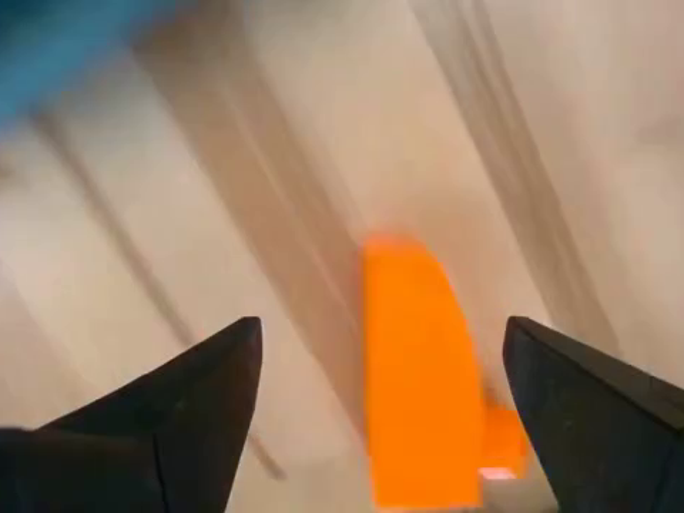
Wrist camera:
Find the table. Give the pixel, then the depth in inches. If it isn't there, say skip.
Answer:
(592, 143), 6.6 inches
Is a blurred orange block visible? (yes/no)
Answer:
Yes
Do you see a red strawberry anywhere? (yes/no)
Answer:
No
